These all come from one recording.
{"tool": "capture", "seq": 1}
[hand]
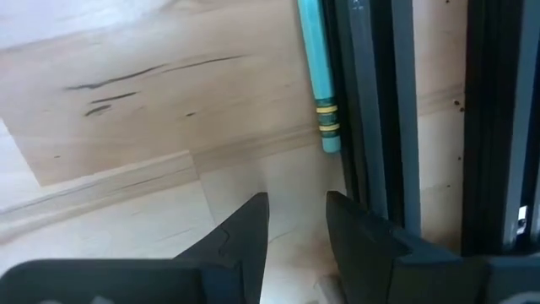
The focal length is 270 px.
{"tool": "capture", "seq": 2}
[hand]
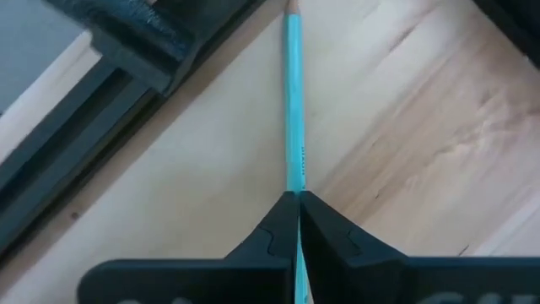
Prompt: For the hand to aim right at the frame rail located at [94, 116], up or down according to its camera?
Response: up

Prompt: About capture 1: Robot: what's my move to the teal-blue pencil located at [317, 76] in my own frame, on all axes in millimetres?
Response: right: 5, up: 48 and back: 1

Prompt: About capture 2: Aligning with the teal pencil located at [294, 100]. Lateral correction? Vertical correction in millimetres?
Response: left: 2 and up: 37

